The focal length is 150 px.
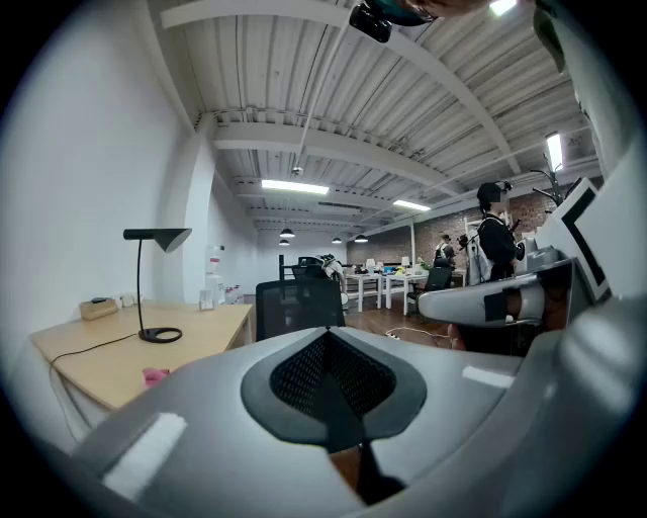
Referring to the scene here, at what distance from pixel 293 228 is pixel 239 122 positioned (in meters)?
3.715

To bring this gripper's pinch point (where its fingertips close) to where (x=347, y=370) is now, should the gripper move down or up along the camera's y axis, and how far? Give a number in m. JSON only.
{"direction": "down", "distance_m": 0.019}

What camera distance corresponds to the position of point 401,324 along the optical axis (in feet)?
7.435

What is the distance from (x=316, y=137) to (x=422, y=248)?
4.488 meters

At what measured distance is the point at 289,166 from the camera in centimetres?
273.2

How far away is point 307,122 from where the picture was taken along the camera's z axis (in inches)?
53.35

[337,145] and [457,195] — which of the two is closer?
[337,145]

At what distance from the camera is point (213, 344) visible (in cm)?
48.7

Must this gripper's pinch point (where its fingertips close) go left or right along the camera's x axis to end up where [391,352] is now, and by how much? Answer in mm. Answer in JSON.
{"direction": "right", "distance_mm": 28}

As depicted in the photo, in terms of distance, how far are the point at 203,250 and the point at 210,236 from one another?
846 millimetres

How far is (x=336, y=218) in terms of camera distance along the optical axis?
5.082 meters

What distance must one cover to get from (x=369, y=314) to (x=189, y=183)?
342.4 cm

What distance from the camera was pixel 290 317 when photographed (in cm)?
77.7

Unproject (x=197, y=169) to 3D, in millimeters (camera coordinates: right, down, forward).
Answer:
(-1408, -964, 1273)

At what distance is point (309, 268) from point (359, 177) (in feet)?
7.835

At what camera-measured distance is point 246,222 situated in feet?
14.393

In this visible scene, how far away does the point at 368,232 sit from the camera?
5522 millimetres

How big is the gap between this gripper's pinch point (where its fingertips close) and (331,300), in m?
0.773

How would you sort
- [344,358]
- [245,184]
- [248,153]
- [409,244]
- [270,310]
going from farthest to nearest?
[409,244]
[245,184]
[248,153]
[270,310]
[344,358]

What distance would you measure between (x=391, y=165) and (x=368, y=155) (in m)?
0.458

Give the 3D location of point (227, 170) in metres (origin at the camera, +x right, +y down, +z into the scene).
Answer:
(-1.895, -1.685, 2.485)

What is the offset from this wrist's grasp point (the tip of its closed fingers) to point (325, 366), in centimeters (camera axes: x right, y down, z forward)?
(-0.8, 2.8, -1.2)

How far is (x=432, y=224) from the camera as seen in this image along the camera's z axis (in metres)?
4.199

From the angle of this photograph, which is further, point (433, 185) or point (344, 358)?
point (433, 185)

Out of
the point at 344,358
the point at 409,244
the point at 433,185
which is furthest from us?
the point at 409,244

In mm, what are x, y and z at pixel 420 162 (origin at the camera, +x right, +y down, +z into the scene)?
(1864, -1831, 2426)
